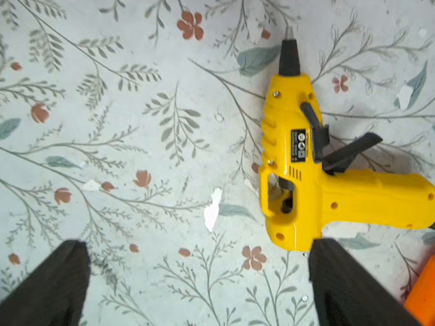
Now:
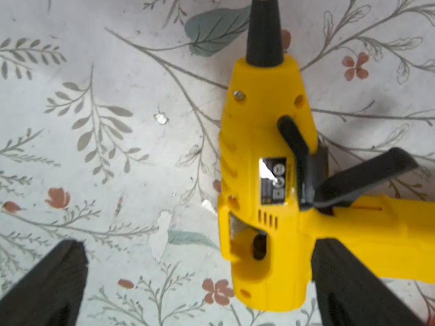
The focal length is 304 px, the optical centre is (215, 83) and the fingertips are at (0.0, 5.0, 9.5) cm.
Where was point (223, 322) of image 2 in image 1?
[257, 287]
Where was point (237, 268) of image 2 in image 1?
[272, 220]
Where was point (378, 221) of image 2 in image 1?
[362, 179]
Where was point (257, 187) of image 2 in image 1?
[289, 150]
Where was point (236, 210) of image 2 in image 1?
[274, 170]
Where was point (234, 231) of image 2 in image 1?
[270, 192]
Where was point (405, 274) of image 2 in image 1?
[384, 219]
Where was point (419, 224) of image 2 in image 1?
[388, 181]
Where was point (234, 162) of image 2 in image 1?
[274, 135]
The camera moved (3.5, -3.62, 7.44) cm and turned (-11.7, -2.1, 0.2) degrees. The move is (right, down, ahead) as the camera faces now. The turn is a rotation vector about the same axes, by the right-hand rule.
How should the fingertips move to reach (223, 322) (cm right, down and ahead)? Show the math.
Match in image 1: (257, 287)
Lens distortion: small
Without the rotation = (257, 287) rotated by (11.7, 2.1, -0.2) degrees = (264, 207)
Parallax in y = 207 − 322 = -115 px
Pixels from centre = 207 − 83 = 124 px
Depth = (focal length × move down − pixels from centre × move ahead) ÷ parallax = (304 × (-3.62) − 124 × 7.44) ÷ (-115) = (-1100.48 − 922.56) ÷ (-115) = -2023.04 ÷ (-115) = 17.6 cm
Right of the camera ≈ 0.5 cm
Down from the camera ≈ 13.0 cm
From the fingertips = (right, down, depth) − fingertips = (0.5, 13.0, 17.6) − (0.0, 5.0, 9.5) = (0.5, 8.0, 8.1) cm
Would closing now pinch that exact spot? no
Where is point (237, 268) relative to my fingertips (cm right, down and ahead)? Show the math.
Match in image 1: (272, 220)
Lens distortion: small
Without the rotation = (272, 220) rotated by (11.7, 2.1, -0.2) degrees = (280, 151)
Parallax in y = 151 − 268 = -117 px
Pixels from centre = 151 − 83 = 68 px
Depth = (focal length × move down − pixels from centre × move ahead) ÷ parallax = (304 × (-3.62) − 68 × 7.44) ÷ (-117) = (-1100.48 − 505.92) ÷ (-117) = -1606.4 ÷ (-117) = 13.7 cm
Right of the camera ≈ 1.0 cm
Down from the camera ≈ 7.8 cm
From the fingertips = (right, down, depth) − fingertips = (1.0, 7.8, 13.7) − (0.0, 5.0, 9.5) = (1.0, 2.8, 4.2) cm
Would closing now pinch that exact spot? no
